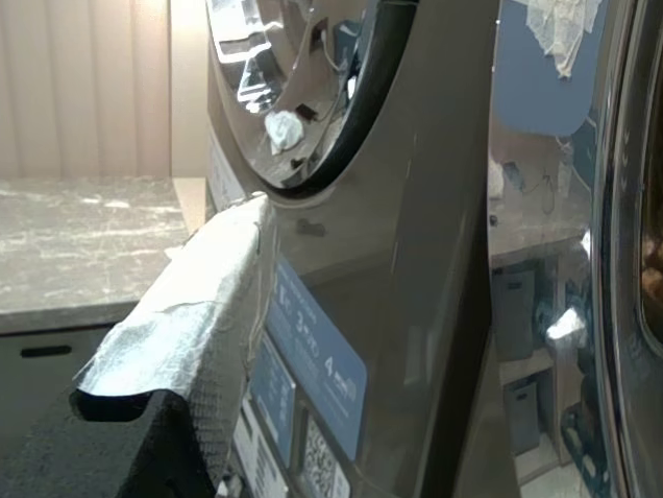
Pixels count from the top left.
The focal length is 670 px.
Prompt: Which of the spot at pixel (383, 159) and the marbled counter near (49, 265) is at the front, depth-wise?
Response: The spot at pixel (383, 159).

